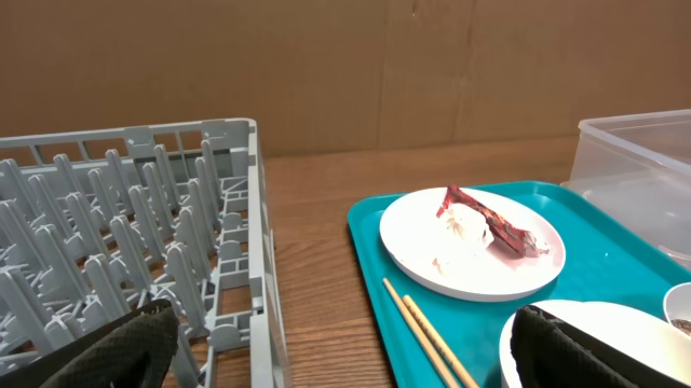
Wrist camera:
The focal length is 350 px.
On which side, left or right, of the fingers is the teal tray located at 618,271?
right
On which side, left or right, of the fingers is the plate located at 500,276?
right
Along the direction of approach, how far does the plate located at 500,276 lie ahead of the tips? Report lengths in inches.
approximately 7.8 in
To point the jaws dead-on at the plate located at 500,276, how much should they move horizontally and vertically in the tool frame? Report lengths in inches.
5.9 in to the right, 5.8 in down
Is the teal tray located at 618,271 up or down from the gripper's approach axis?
down
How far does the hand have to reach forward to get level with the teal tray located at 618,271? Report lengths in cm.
approximately 21.1 cm
